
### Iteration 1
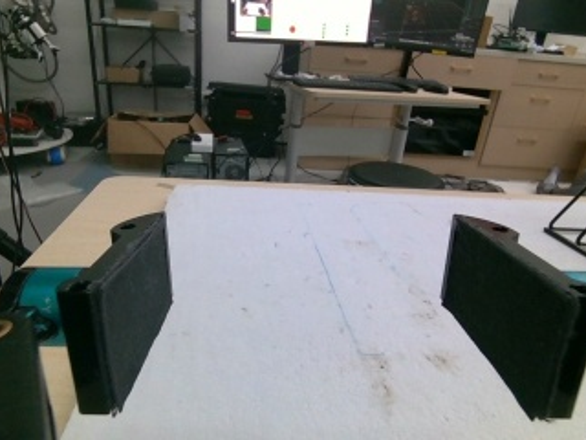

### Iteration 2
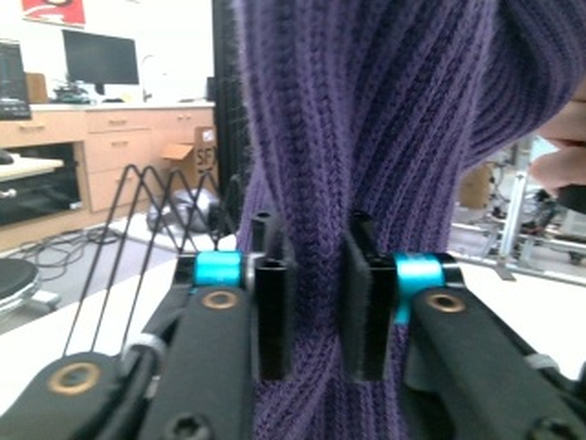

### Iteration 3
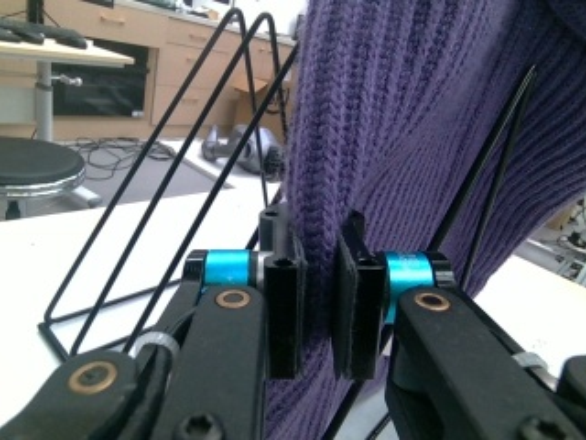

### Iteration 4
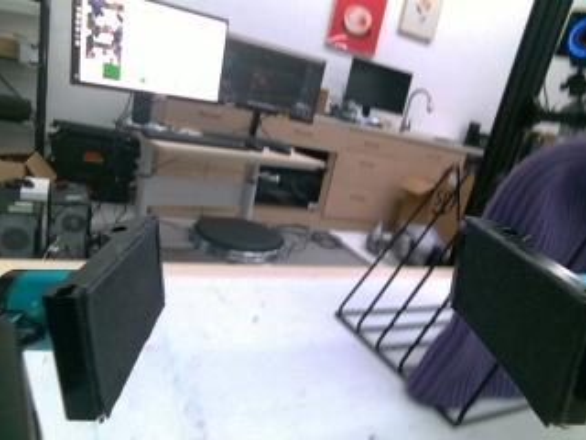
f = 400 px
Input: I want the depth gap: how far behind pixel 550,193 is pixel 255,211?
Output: Roughly 106 in.
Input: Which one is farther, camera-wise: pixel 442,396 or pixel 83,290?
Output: The more distant is pixel 442,396.
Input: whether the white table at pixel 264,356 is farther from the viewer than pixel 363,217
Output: No
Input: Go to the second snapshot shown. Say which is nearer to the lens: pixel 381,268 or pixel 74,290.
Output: It looks like pixel 381,268 is nearer.
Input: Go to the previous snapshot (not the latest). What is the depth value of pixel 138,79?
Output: About 103 in.
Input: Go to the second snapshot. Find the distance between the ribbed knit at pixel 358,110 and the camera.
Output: Estimated at 4 in.
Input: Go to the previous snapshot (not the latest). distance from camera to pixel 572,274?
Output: About 83 in.
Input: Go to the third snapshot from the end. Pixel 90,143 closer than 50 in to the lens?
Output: No
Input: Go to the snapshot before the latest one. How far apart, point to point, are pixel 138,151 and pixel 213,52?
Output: Best guess: 38 in.
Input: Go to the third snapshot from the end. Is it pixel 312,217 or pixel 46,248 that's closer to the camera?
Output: Pixel 312,217 is nearer.
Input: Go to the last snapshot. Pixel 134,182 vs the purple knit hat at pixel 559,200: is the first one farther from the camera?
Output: Yes
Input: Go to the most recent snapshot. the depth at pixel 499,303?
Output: About 3 in.
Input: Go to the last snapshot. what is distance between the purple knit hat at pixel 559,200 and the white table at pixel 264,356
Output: Looks like 10 in.
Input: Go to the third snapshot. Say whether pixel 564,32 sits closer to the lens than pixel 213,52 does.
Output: Yes
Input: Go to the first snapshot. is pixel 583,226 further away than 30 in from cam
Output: No
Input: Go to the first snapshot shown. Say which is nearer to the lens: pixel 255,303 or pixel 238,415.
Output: pixel 238,415
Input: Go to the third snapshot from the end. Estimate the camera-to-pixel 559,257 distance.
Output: Depth: 95 in.
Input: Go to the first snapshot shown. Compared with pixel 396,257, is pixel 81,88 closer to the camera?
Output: No
